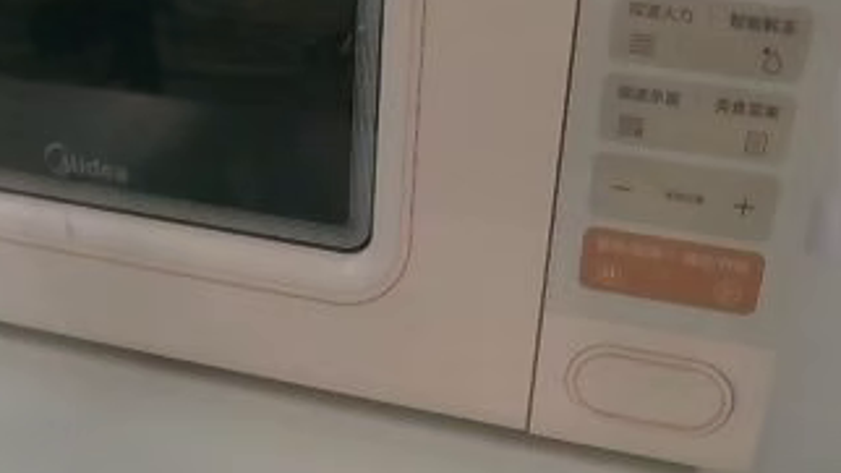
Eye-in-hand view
<question>What would a ruler say the button seen at [635, 388] is, lengthwise? Tell me briefly.</question>
<answer>Roughly 5.7 centimetres at its longest.</answer>
